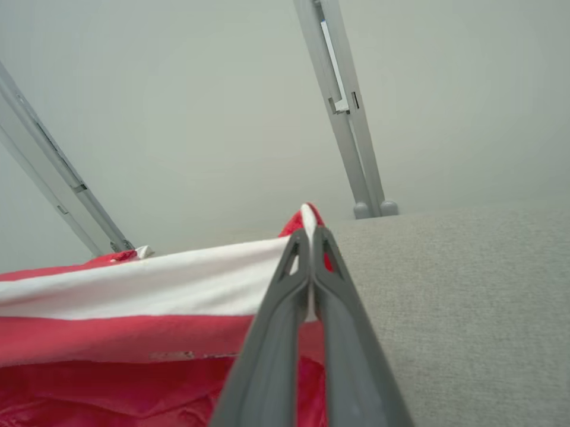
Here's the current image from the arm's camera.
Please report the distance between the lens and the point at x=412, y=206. about 26 inches
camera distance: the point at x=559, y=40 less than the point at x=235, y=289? no
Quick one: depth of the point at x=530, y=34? about 17 inches
